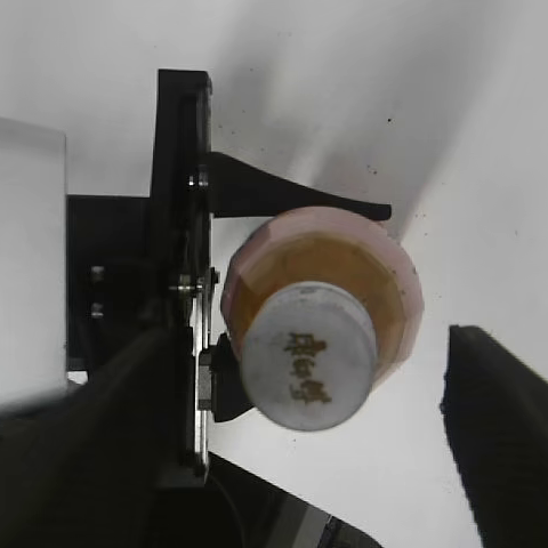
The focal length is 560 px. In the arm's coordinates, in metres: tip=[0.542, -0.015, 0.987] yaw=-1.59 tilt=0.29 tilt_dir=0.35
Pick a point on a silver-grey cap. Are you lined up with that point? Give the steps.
Silver-grey cap: at (308, 370)
Spot straight below the gripper: (311, 370)
Offset right in the picture ≈ 0.000 m
Offset up in the picture ≈ 0.005 m
Picture right, in the arm's axes = (cos(yaw), sin(yaw)) = (cos(-1.59), sin(-1.59)) = (-0.019, -1.000)
Picture up, in the arm's axes = (-sin(yaw), cos(yaw)) = (1.000, -0.019)
Move = offset right × picture right + offset up × picture up = 0.000 × (-0.019, -1.000) + 0.005 × (1.000, -0.019) = (0.005, 0.000) m
New position = tip + move = (0.542, -0.015) + (0.005, 0.000) = (0.547, -0.015) m
Distance to move = √(0.005² + 0.000²) = 0.005 m
Lined up (within 0.02 m)? 0.005 < 0.02, so yes
